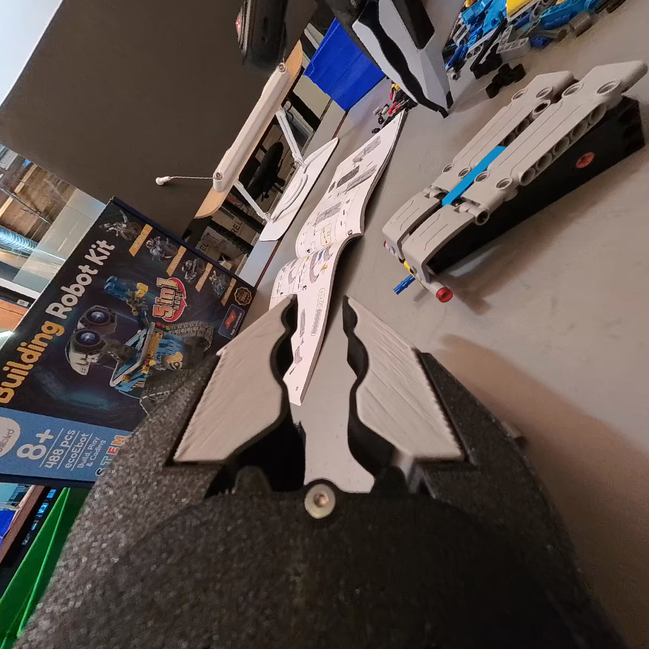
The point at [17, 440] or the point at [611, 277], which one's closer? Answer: the point at [611, 277]
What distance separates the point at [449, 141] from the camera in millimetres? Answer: 241 mm
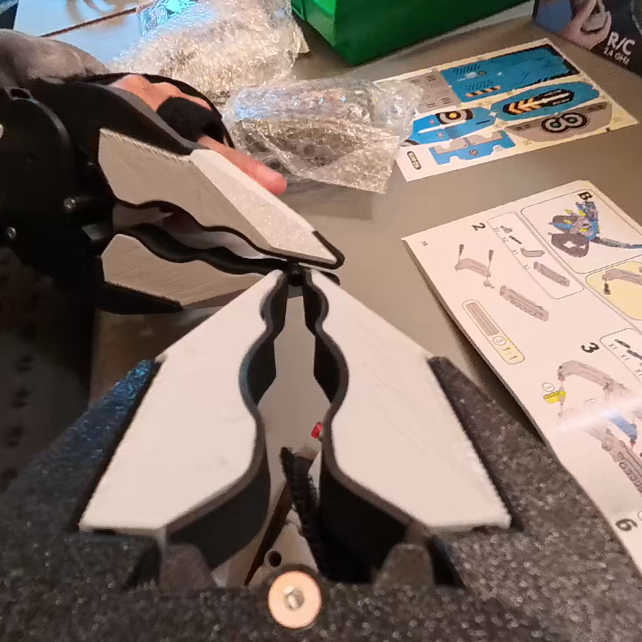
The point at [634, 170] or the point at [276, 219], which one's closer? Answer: the point at [276, 219]
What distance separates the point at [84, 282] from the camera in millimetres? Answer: 190 mm
